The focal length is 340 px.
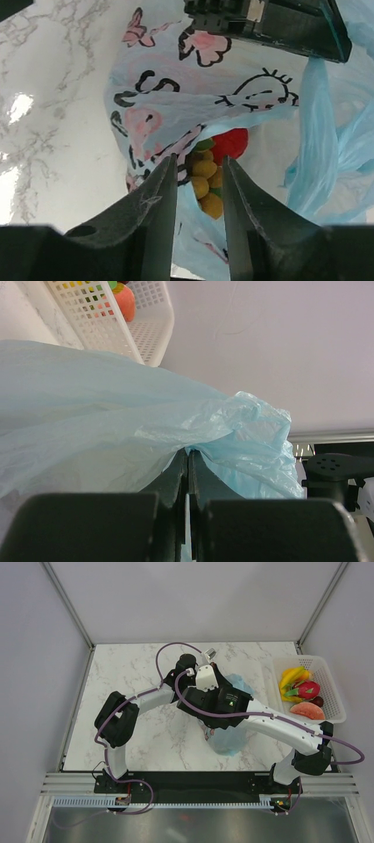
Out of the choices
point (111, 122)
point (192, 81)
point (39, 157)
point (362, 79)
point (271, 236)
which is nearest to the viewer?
point (271, 236)

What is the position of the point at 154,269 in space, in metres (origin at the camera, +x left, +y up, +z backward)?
(0.008, -0.031, -0.086)

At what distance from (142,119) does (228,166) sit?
5.77 inches

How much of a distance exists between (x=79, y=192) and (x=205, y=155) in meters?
0.15

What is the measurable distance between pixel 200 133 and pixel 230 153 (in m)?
0.19

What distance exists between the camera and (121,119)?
0.928ft

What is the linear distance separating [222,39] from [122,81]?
0.304 ft

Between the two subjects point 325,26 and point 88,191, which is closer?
point 325,26

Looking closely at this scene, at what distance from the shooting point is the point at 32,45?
0.39m

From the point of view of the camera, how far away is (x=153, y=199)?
9.9cm

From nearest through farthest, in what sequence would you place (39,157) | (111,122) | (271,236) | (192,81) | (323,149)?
1. (271,236)
2. (323,149)
3. (192,81)
4. (111,122)
5. (39,157)

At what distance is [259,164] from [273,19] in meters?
0.29

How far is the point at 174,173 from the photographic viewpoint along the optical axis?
0.13m

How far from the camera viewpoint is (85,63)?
1.304ft

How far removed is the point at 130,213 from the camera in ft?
0.29

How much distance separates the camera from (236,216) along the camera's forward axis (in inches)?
3.67

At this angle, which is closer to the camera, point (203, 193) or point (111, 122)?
point (111, 122)

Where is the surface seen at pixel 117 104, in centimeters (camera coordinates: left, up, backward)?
(5.8, 3.0, -28.6)

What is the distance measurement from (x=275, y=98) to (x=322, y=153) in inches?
3.17

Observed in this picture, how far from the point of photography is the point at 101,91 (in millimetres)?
403

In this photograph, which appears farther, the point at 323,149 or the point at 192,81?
the point at 192,81

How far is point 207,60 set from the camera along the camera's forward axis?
0.27 metres

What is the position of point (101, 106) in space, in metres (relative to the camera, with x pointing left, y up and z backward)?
(0.099, 0.040, -0.404)
